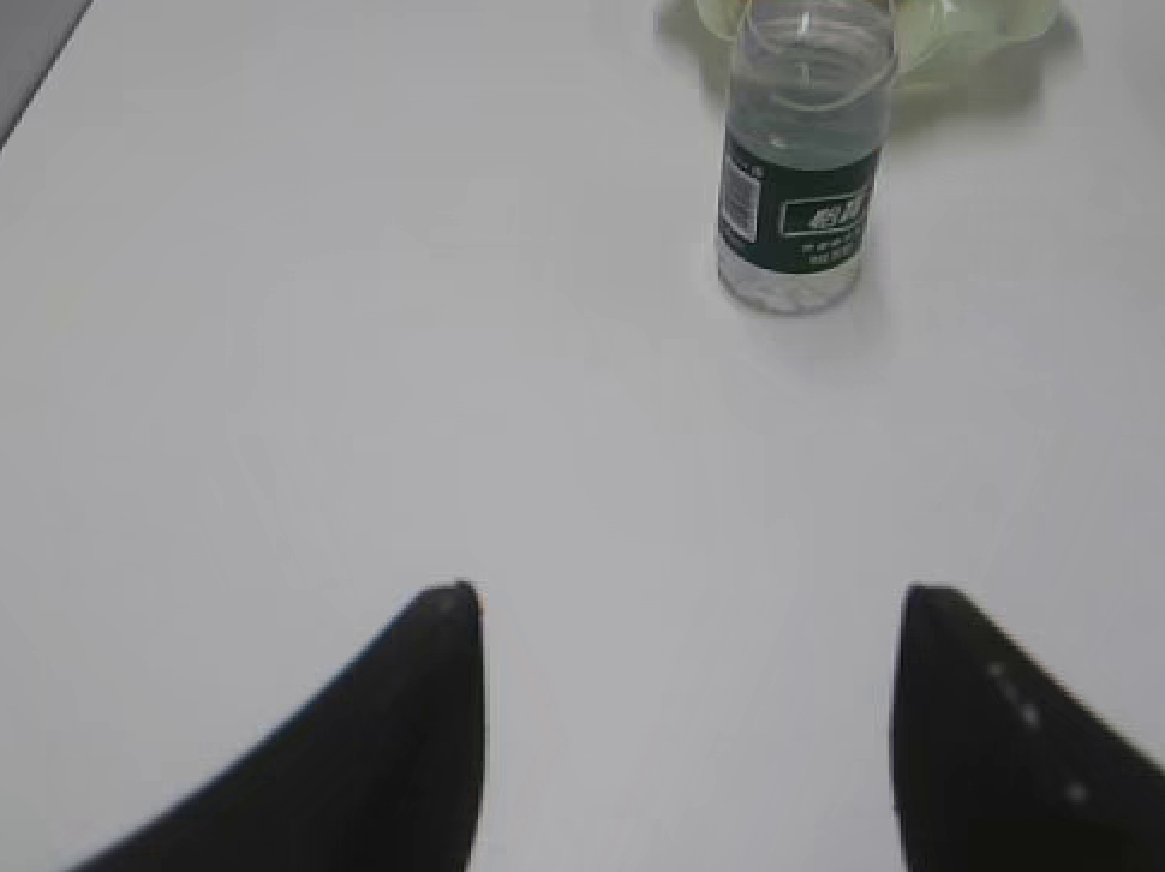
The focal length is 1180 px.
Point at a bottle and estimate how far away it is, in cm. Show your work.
Location: (813, 61)
Opposite edges: (730, 72), (890, 86)
Size in the image = sqrt((890 - 730)^2 + (86 - 72)^2) = 161 px
Real size ≈ 5.5 cm
Depth = focal length * real size / size in the image = 1180 * 5.5 / 161 = 40.3 cm
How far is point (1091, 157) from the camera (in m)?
0.540
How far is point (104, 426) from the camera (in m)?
0.435
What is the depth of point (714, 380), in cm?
45.2
